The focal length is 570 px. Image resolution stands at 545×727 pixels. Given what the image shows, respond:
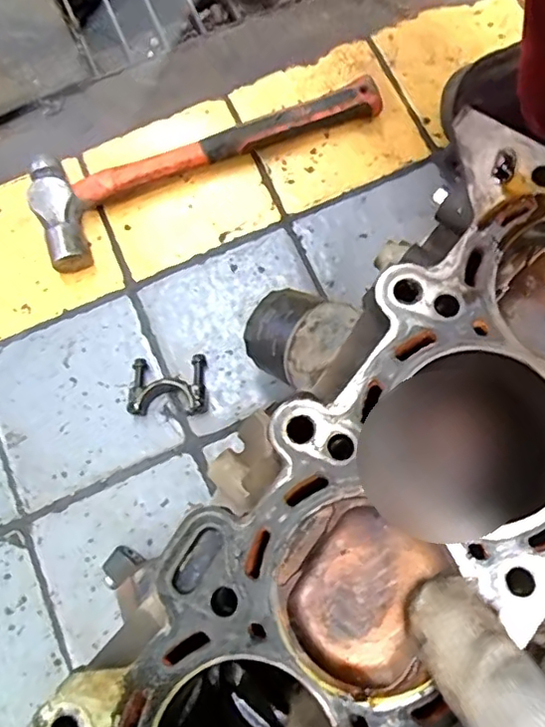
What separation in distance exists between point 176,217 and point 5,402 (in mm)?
226

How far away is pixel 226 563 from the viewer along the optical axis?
0.744 feet

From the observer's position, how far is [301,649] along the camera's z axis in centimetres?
21.0

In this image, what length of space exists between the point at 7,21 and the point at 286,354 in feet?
1.720

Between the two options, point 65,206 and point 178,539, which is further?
point 65,206

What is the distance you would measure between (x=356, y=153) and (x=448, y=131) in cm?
8.5

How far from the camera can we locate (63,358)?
1.662 feet

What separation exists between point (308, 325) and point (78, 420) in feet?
0.773

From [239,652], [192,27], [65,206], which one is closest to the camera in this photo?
[239,652]

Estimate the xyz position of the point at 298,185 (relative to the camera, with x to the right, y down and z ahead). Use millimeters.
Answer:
(25, -166, 538)

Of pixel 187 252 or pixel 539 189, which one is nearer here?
pixel 539 189

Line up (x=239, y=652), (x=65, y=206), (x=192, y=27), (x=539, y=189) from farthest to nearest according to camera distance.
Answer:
(x=192, y=27) → (x=65, y=206) → (x=539, y=189) → (x=239, y=652)

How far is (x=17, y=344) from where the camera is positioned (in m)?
0.512

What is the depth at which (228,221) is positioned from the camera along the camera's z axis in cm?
53.4

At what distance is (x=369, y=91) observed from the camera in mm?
527

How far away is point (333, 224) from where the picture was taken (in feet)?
1.725

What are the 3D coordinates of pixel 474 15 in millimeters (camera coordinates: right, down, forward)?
(202, -346, 572)

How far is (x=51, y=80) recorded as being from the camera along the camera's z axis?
59.8cm

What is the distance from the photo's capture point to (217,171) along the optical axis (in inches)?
21.06

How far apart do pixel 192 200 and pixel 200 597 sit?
399 mm

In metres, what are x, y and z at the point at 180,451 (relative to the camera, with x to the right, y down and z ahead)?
(-0.077, 0.074, 0.484)

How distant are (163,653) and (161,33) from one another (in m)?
0.661
